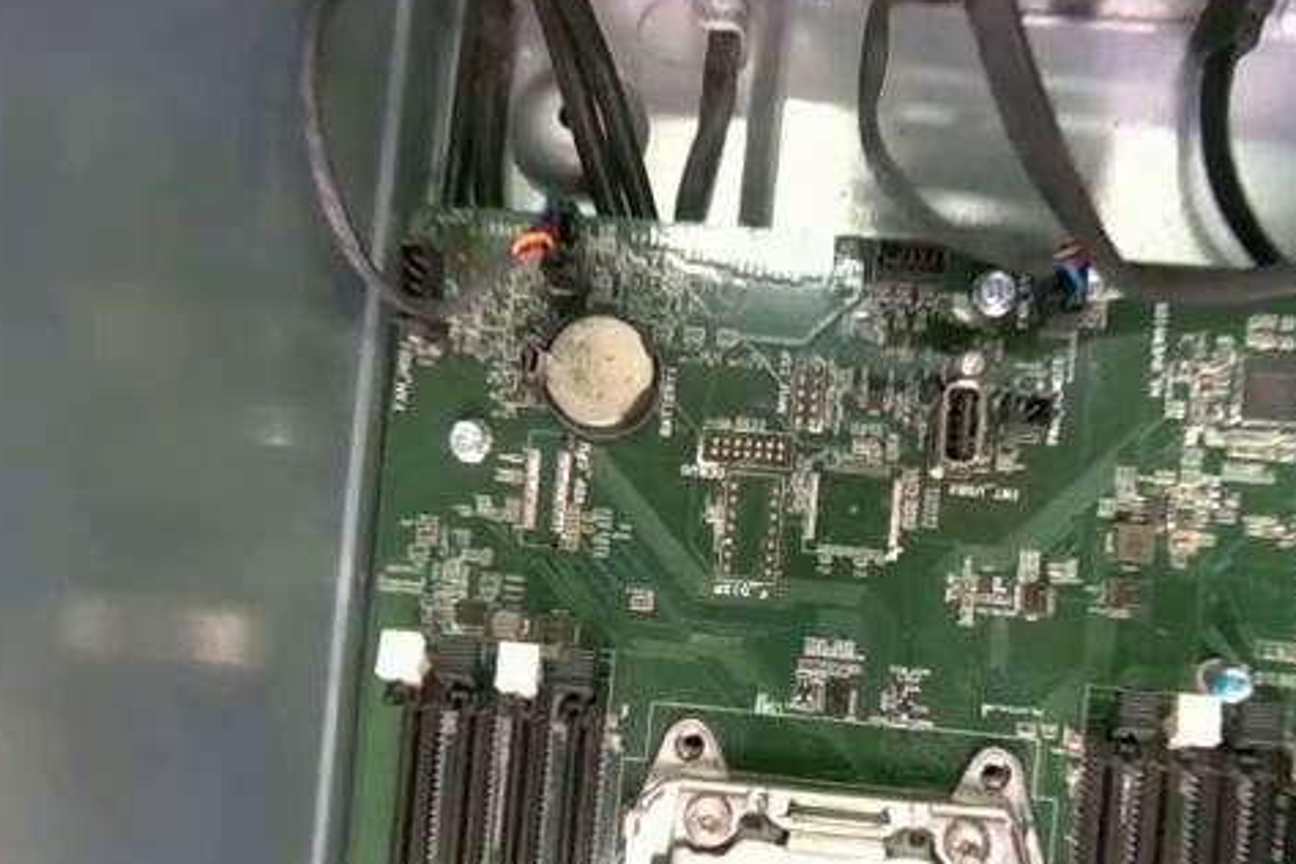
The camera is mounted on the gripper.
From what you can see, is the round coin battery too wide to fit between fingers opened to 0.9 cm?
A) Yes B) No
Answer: A
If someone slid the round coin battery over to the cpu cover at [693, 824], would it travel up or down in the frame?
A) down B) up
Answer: A
